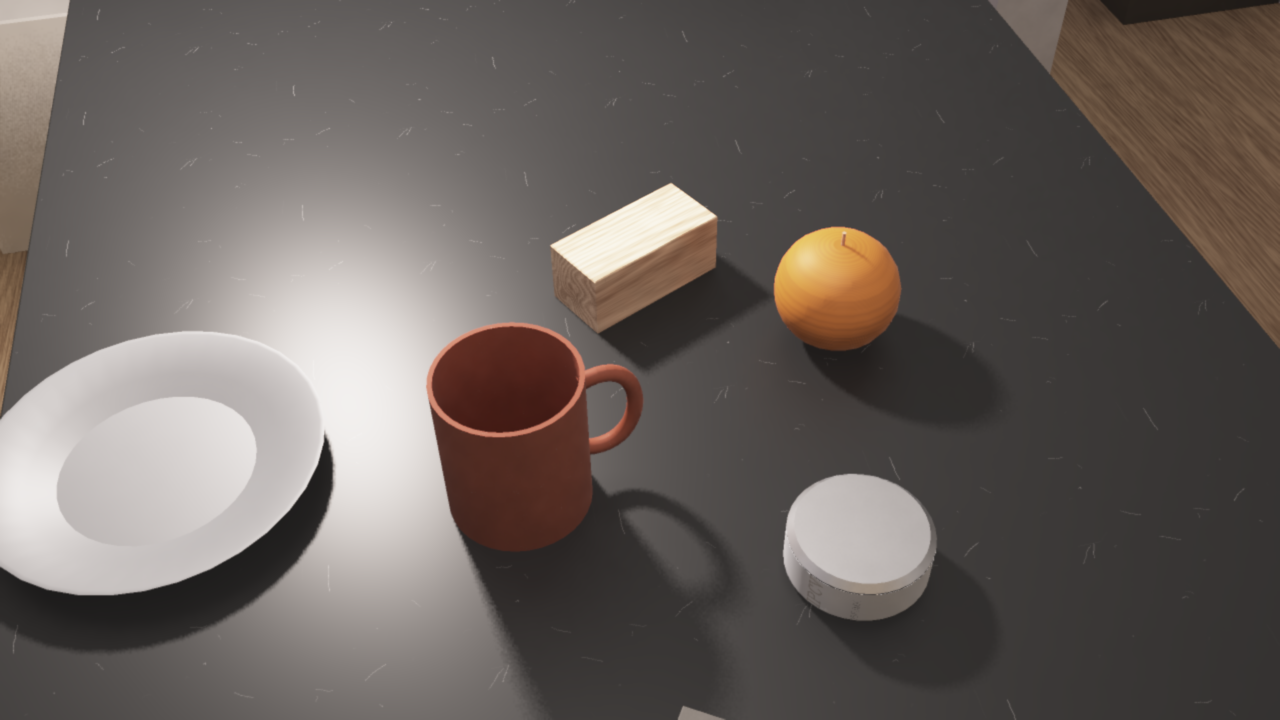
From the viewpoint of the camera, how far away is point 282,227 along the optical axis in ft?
3.202

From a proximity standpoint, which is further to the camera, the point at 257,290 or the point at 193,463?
the point at 257,290

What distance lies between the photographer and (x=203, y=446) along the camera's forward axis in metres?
0.815

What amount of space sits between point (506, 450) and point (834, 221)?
0.388 meters

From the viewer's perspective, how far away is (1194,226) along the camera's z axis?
2.408 m

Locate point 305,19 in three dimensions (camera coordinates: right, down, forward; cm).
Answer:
(-31.4, -31.9, 119.2)

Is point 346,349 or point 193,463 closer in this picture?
point 193,463

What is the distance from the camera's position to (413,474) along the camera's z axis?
80.1 cm

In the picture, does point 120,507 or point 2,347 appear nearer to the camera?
point 120,507

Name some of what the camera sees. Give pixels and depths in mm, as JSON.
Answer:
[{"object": "plate", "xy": [153, 461], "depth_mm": 806}, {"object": "mug", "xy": [527, 466], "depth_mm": 705}]

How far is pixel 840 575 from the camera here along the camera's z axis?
0.700 m

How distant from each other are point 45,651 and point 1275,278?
219.5cm

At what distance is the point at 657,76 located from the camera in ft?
3.660

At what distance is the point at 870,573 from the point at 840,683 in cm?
6.2

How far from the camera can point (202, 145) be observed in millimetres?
1053

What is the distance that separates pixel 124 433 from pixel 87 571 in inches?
4.59

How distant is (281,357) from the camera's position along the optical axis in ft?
2.781

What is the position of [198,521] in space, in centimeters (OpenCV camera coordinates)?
(-26.8, 9.8, 77.2)
